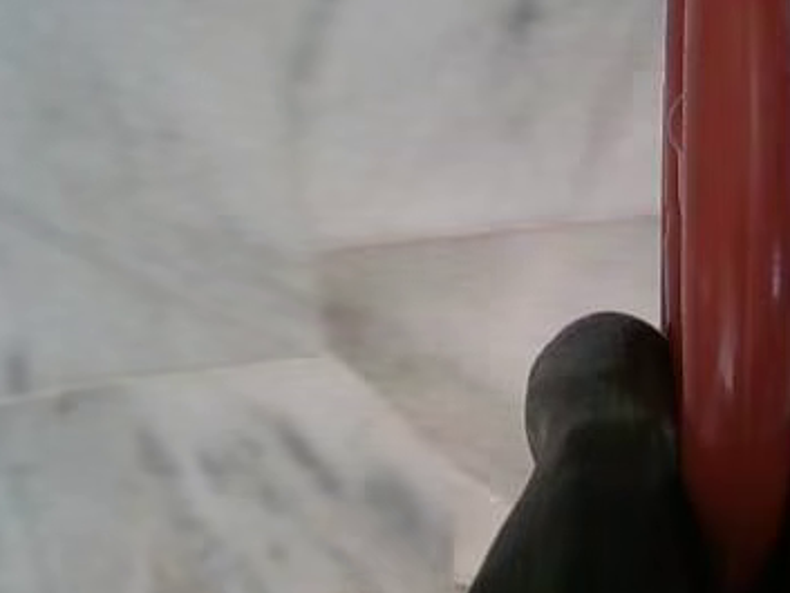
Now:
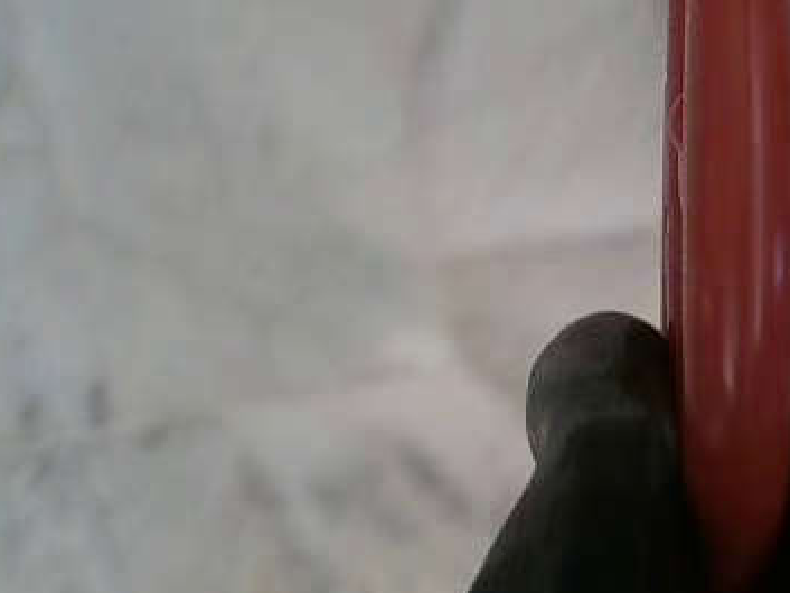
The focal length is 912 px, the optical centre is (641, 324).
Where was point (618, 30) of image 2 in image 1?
[469, 45]
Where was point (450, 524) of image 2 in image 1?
[323, 497]
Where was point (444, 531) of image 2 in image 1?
[317, 503]
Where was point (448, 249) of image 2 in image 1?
[320, 241]
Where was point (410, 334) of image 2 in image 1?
[287, 319]
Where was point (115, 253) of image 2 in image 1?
[37, 234]
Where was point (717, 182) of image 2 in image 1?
on the gripper
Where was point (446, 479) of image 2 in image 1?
[318, 455]
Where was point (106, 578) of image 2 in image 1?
[22, 534]
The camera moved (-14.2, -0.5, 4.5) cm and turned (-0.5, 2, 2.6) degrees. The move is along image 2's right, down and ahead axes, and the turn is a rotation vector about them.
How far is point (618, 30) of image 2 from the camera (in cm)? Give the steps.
In image 1: (469, 45)
Lens distortion: small
With the camera's turn undone = (469, 45) rotated by (0.5, -2, -2.6) degrees = (422, 43)
Disparity in x = 422 - 618 = -196 px
Pixels from centre = 422 - 641 = -219 px
Depth = (focal length * move right - pixels from centre * move ahead) / disparity = (912 * (-14.2) - (-219) * 4.5) / (-196) = (-12950.4 - (-985.5)) / (-196) = -11964.9 / (-196) = 61.0 cm
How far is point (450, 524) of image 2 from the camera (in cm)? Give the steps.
In image 1: (323, 497)
Lens distortion: small
With the camera's turn undone = (323, 497) rotated by (0.5, -2, -2.6) degrees = (296, 506)
Disparity in x = 296 - 450 = -154 px
Pixels from centre = 296 - 641 = -345 px
Depth = (focal length * move right - pixels from centre * move ahead) / disparity = (912 * (-14.2) - (-345) * 4.5) / (-154) = (-12950.4 - (-1552.5)) / (-154) = -11397.9 / (-154) = 74.0 cm
